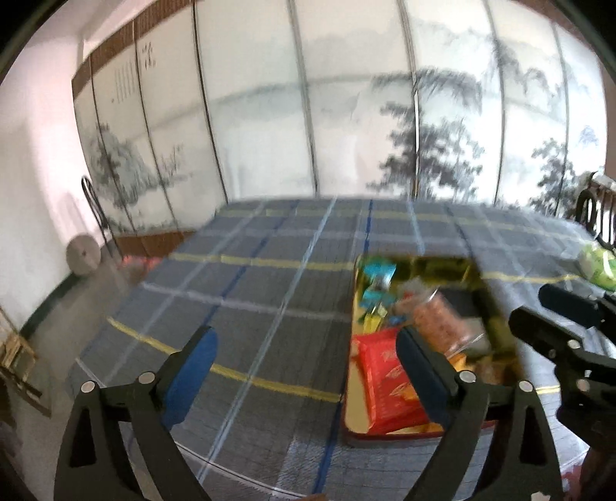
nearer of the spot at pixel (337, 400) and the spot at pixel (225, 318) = The spot at pixel (337, 400).
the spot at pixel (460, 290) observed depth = 27.8 centimeters.
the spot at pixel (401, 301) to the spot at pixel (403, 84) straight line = 96.0 centimeters.
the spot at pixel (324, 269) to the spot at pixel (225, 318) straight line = 17.5 centimeters.
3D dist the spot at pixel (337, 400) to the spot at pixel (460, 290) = 21.9 centimeters.
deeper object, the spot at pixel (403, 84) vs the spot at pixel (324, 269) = The spot at pixel (403, 84).
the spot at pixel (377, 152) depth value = 95.4 centimeters.
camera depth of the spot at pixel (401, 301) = 27.1 centimeters.
